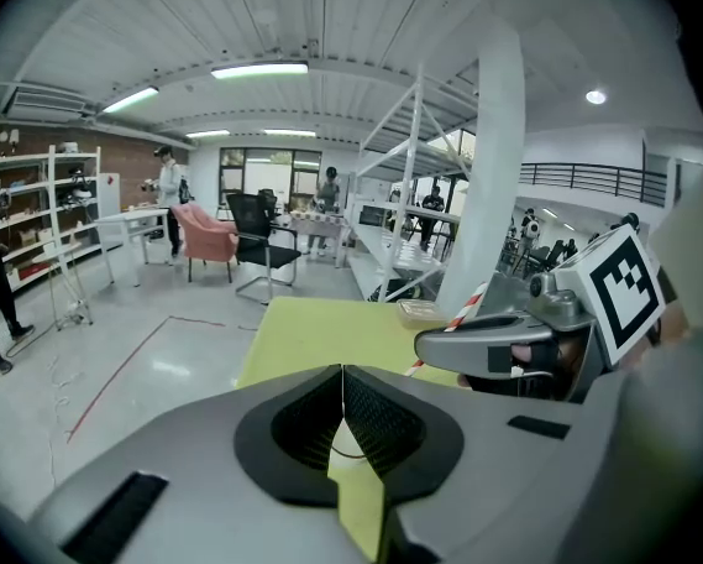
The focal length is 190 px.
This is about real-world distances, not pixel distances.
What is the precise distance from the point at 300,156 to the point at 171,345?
5.43 metres

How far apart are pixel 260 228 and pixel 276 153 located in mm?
4338

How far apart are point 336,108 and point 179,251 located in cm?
399.4

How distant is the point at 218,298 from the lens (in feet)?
5.23

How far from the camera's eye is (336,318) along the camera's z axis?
0.56m

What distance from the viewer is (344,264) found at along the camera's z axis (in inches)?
120.92

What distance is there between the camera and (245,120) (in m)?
2.94

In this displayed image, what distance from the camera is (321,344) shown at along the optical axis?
45.0cm

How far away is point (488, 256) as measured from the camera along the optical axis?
106.8cm

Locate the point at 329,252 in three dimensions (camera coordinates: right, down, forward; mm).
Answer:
(-422, -552, 3486)

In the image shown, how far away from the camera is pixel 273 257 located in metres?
1.59

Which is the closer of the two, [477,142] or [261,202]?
[477,142]

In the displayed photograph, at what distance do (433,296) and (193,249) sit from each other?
2477 millimetres

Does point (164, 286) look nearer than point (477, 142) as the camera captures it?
No

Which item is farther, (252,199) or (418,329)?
(252,199)

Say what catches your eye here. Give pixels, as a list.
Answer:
- straw (462, 311)

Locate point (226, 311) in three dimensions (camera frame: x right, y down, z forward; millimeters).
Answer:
(-1124, 275, 1480)

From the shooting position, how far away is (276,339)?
1.422 feet
